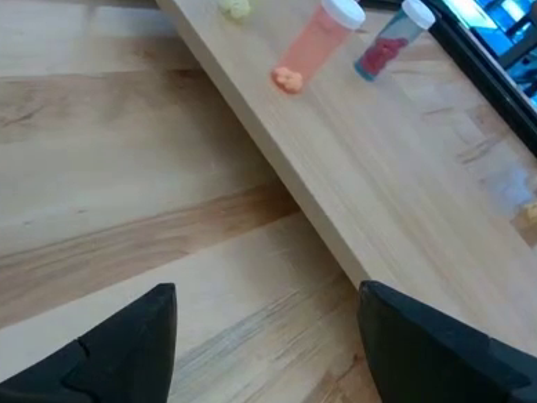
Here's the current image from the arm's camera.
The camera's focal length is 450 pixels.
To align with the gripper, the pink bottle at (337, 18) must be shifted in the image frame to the left.
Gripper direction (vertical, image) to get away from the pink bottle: down.
